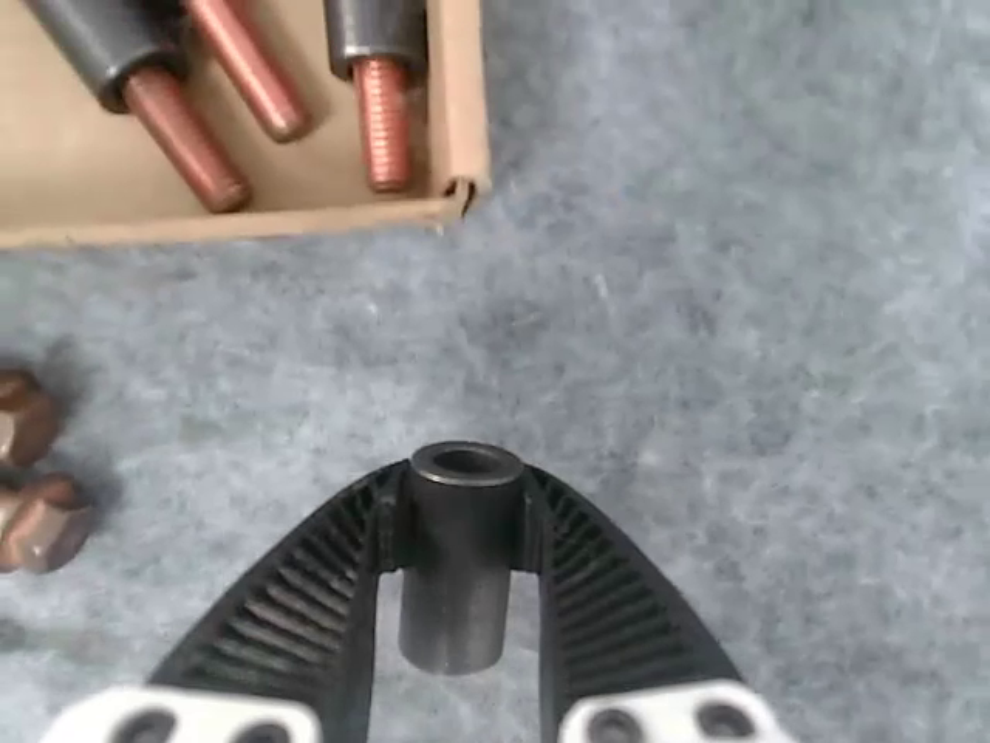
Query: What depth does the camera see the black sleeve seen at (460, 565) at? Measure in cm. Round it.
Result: The camera is 12 cm from the black sleeve seen at (460, 565).
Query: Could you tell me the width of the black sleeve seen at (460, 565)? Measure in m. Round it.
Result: Just about 0.02 m.
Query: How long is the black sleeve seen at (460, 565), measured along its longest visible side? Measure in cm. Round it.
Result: around 4 cm
